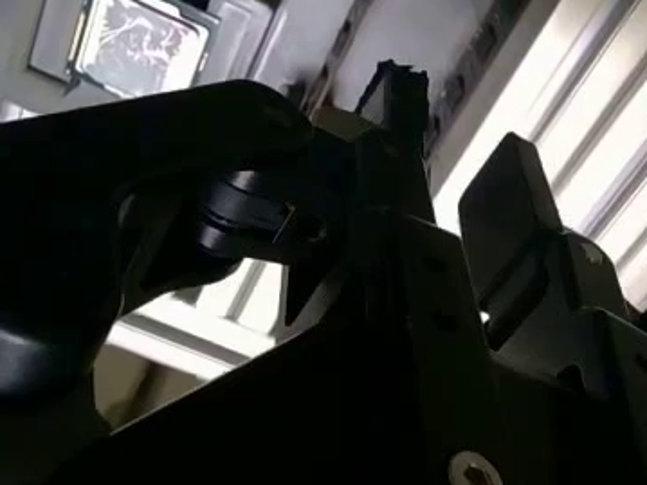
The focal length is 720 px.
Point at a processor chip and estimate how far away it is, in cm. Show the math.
Pixel: (141, 45)
Edges: (81, 16), (199, 71)
Apparent span = sqrt((199 - 81)^2 + (71 - 16)^2) = 130 px
Physical span ≈ 3.6 cm
Distance from the camera = focal length * physical span / apparent span = 720 * 3.6 / 130 = 19.9 cm
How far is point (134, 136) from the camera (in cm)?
9.0
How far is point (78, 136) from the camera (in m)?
0.086
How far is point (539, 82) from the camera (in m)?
0.229
